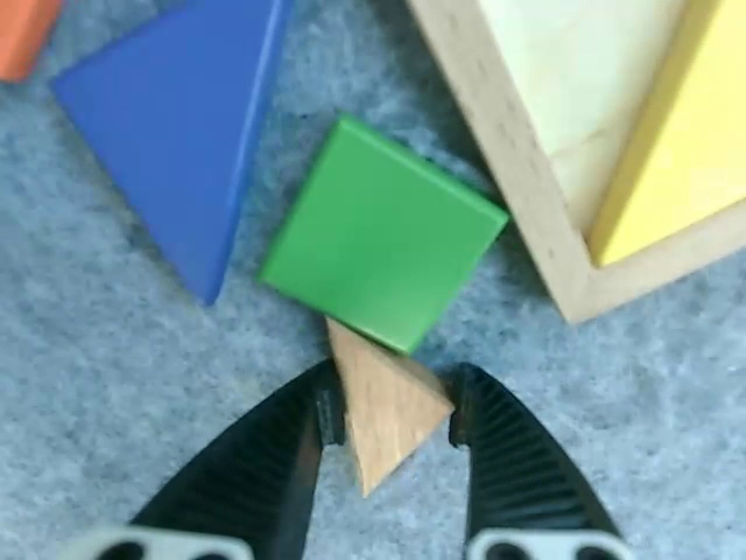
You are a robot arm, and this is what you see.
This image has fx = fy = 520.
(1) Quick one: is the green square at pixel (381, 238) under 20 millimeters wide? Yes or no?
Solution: no
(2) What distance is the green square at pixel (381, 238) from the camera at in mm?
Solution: 96 millimeters
